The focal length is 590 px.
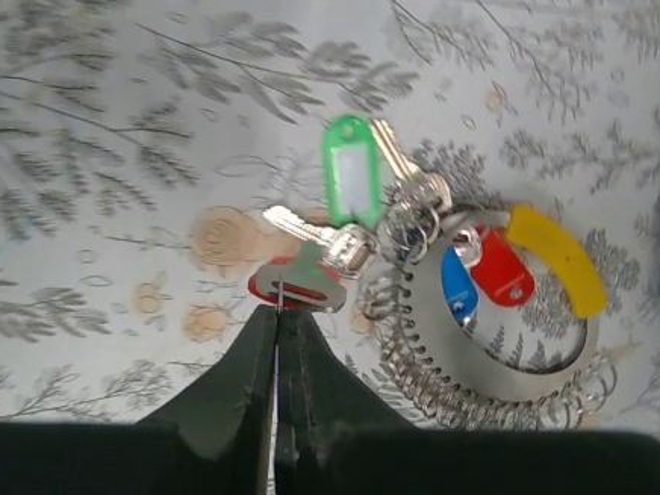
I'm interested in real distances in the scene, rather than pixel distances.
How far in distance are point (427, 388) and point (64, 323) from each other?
0.567ft

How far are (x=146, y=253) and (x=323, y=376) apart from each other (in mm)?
158

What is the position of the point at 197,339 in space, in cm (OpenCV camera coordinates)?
(-5.8, 4.0, 25.4)

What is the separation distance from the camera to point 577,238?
0.972 ft

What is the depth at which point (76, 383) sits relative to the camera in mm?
244

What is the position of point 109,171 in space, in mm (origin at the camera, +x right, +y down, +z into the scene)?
(-85, -29, 221)

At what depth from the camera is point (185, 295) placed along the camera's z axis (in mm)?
246

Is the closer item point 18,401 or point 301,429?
point 301,429

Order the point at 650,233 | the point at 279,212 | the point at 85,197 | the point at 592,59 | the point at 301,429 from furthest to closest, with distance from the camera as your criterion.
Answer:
the point at 650,233, the point at 592,59, the point at 279,212, the point at 85,197, the point at 301,429

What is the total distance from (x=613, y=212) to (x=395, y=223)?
116 mm

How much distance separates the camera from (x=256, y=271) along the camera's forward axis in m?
0.253

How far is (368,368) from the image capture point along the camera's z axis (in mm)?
284

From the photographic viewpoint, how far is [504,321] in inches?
11.78

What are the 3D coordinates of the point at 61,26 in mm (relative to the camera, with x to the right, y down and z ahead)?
(-95, -78, 201)

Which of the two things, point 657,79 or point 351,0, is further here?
point 657,79

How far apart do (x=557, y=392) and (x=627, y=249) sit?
0.083 m

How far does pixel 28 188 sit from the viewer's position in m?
0.214

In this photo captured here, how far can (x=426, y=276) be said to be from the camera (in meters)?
0.268

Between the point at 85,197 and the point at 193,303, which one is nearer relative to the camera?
the point at 85,197

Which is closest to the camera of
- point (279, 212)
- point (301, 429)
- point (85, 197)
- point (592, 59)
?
point (301, 429)

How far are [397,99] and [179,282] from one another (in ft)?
0.389

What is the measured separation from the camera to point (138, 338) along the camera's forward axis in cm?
24.6

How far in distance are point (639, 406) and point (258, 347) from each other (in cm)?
31.2
